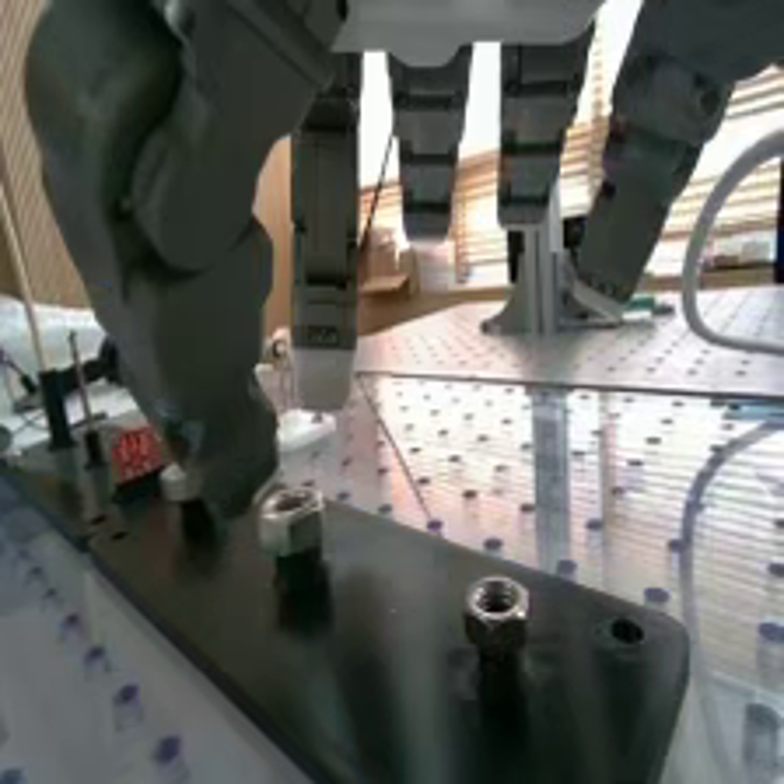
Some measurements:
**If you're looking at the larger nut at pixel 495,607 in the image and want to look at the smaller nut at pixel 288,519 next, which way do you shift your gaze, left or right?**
Left

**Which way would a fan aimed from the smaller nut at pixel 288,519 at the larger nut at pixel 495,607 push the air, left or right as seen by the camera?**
Right

